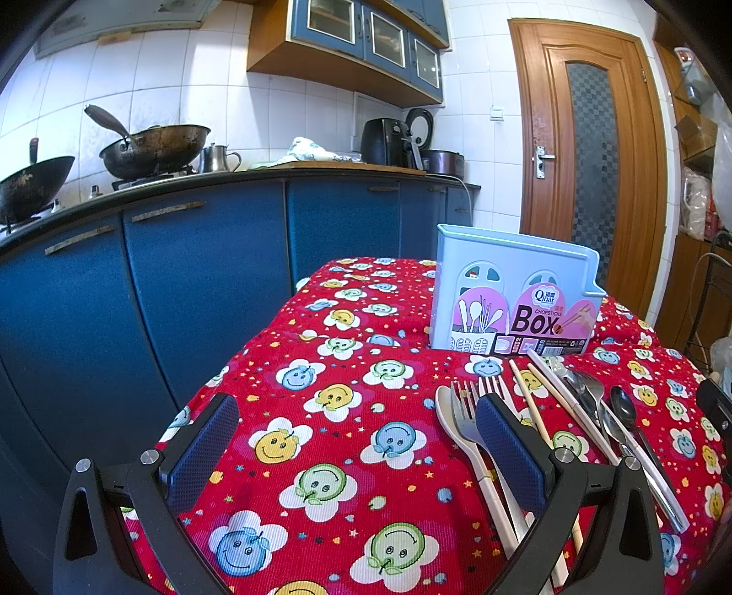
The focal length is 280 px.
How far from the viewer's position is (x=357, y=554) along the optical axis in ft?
0.317

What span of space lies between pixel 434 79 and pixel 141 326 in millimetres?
1803

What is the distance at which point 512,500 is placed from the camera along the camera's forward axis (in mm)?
111

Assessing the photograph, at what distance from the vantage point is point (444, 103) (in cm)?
131.5

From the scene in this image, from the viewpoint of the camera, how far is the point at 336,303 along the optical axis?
0.356 meters

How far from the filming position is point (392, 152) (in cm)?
110.8

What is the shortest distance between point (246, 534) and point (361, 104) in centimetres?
170.6

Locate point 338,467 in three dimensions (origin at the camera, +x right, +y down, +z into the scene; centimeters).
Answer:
(-1.2, 9.0, 14.7)

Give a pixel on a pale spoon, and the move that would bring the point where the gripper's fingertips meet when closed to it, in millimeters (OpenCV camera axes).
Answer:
[446, 414], offset (57, 31, 40)

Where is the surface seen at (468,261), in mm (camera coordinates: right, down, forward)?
(92, -44, 223)

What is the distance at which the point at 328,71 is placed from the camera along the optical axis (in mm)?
908

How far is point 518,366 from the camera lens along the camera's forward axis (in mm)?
222

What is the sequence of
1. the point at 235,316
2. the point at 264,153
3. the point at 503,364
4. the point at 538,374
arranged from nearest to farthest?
the point at 538,374, the point at 503,364, the point at 235,316, the point at 264,153

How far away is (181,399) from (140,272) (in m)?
0.309

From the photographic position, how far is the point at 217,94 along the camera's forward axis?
2.436 ft

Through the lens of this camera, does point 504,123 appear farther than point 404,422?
Yes

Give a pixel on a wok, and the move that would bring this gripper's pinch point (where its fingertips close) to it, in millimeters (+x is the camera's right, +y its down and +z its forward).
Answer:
[151, 147], offset (-484, -422, 306)

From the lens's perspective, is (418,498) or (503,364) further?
(503,364)

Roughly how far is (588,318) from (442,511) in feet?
0.789
